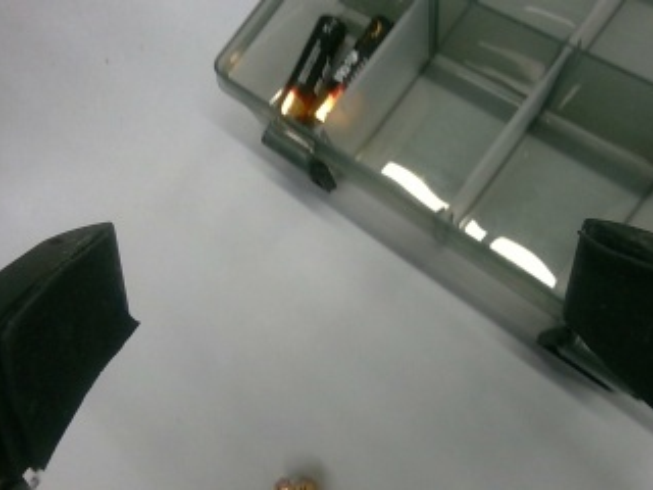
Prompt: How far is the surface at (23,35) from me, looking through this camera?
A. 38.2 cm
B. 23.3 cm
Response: B

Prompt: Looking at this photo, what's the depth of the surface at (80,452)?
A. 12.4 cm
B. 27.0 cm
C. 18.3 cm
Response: C

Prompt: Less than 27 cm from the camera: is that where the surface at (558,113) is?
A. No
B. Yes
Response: B

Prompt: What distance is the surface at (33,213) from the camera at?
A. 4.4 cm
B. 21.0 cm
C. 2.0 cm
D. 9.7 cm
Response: B

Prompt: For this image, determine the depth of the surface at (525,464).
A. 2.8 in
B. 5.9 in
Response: B

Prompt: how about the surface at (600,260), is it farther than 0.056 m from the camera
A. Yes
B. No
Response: A

